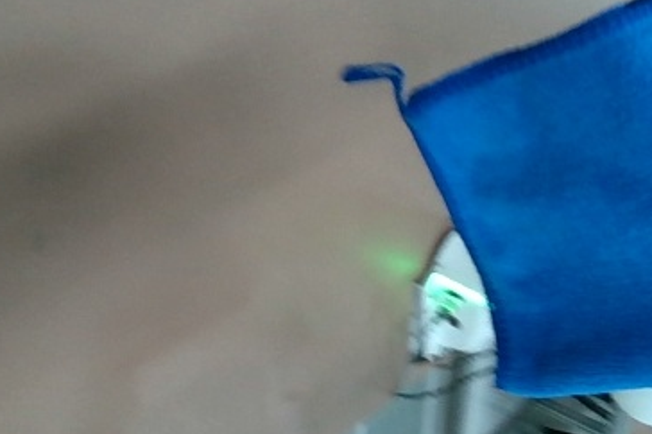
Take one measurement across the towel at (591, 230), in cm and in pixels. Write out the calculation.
Real span ~ 14.9 cm
Edges: (542, 43), (632, 386)
Span in the image = sqrt((632 - 542)**2 + (386 - 43)**2) = 355 px
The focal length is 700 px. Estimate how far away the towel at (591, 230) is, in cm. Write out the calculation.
Distance from the camera = focal length * real span / span in the image = 700 * 14.9 / 355 = 29.4 cm
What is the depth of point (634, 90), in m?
0.264
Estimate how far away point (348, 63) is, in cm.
79.0
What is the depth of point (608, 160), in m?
0.274
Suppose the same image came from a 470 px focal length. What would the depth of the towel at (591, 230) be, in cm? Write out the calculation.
Distance from the camera = focal length * real span / span in the image = 470 * 14.9 / 355 = 19.7 cm
